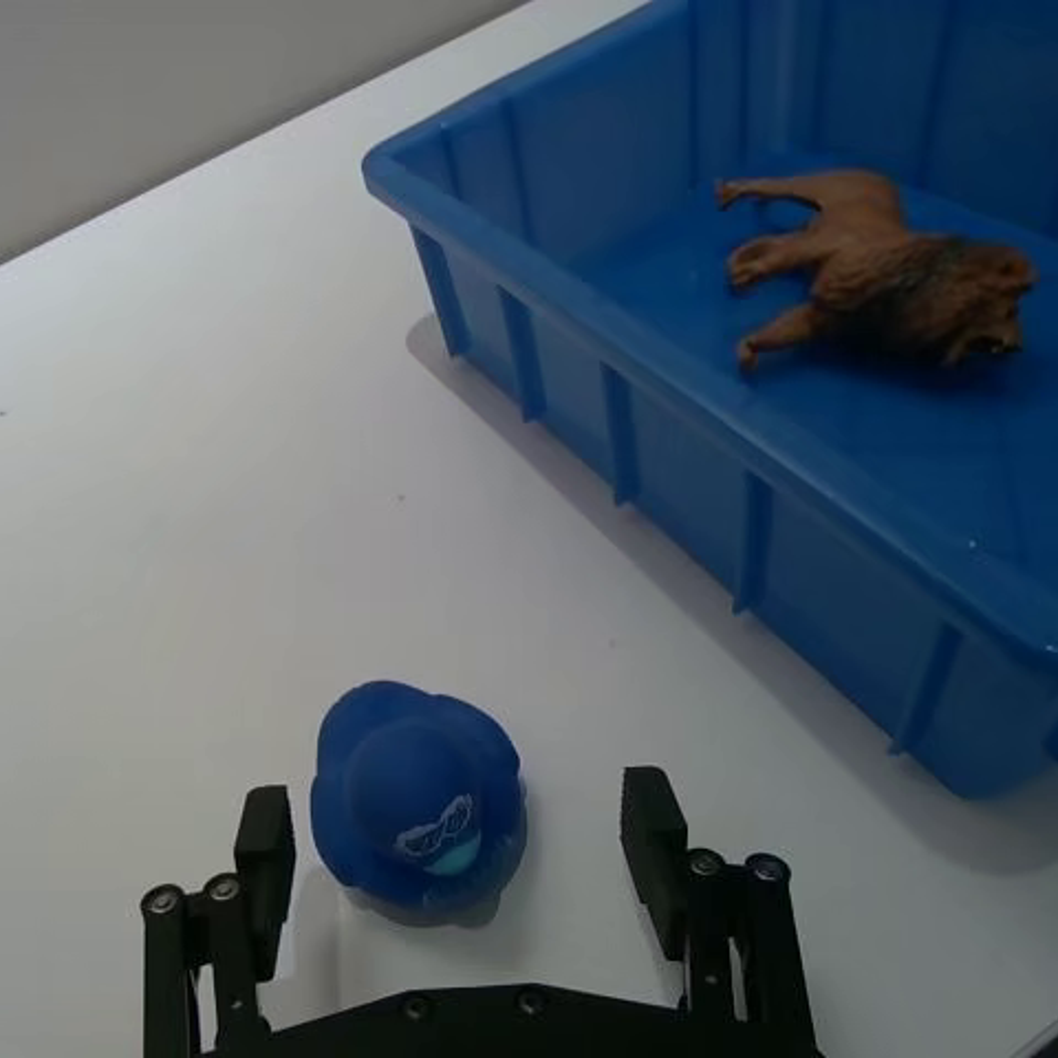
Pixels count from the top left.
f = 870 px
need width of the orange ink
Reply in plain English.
The camera can't see the orange ink from here.

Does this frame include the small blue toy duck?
Yes.

